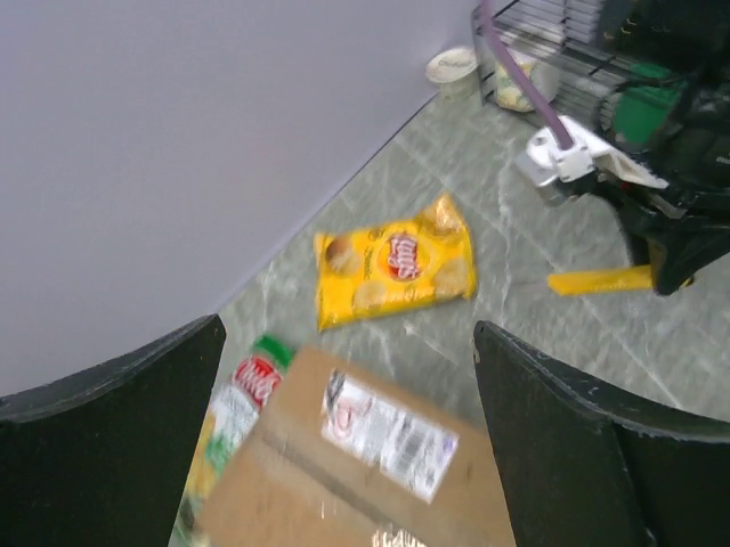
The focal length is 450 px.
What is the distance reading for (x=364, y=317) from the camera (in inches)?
25.06

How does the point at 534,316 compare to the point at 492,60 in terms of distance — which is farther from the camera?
the point at 492,60

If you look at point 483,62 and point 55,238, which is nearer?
point 55,238

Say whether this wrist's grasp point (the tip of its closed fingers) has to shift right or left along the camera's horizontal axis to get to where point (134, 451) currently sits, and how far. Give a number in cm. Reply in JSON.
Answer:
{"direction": "left", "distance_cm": 4.3}

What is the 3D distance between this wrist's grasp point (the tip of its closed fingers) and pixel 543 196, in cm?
19.6

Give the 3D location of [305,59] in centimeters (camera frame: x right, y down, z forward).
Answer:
(-8.4, -31.3, 64.2)

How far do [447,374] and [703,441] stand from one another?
0.533 meters

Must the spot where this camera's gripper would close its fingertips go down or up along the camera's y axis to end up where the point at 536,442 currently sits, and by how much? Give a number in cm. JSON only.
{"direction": "down", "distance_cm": 1.8}

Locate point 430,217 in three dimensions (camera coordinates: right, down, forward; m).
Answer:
(0.100, -0.088, 0.665)

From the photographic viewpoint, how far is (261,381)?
54.8 centimetres

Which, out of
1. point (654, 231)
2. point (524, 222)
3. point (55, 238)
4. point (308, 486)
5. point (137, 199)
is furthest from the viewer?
point (524, 222)

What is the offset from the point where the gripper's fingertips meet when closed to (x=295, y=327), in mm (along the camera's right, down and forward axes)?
(-97, 61, 535)

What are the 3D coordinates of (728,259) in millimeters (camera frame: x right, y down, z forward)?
(435, -20, 526)

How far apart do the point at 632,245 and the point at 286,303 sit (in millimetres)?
500

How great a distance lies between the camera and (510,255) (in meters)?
0.625

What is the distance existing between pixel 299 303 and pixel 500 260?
0.311 m

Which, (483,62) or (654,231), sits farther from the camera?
(483,62)

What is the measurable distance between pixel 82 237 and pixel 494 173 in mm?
593

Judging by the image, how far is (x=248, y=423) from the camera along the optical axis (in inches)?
20.32

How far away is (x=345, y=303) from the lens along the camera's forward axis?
643 millimetres

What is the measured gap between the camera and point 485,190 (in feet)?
2.291

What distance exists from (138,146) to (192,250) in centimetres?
17.6

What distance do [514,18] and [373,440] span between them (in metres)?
0.829

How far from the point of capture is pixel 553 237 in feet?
2.024

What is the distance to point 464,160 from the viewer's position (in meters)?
0.747

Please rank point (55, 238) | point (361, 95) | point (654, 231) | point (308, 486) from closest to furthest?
point (654, 231)
point (308, 486)
point (55, 238)
point (361, 95)

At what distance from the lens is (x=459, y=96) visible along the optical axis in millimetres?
820
